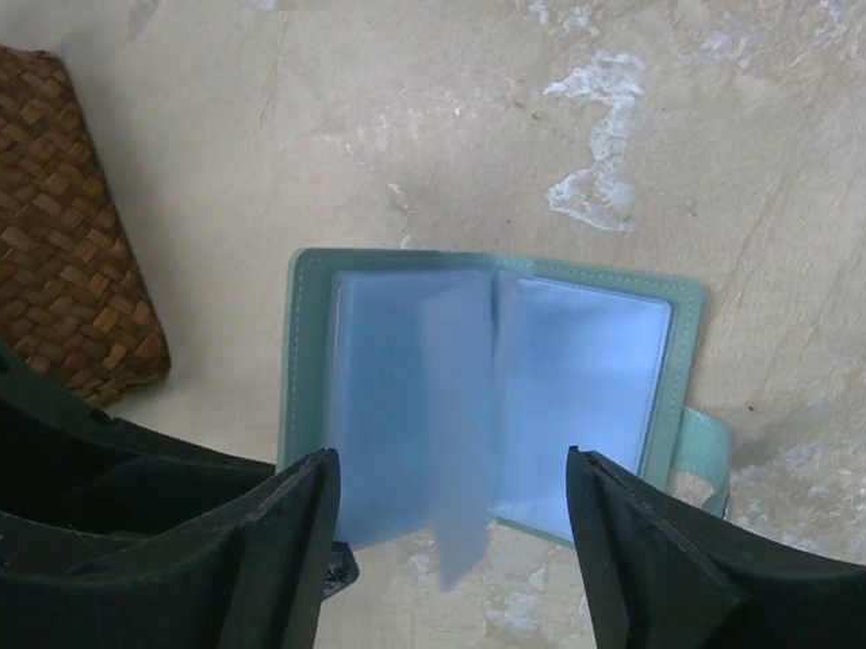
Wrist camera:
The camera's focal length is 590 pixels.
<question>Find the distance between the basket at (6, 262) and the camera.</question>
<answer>25.4 centimetres</answer>
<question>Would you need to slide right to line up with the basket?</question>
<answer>no</answer>
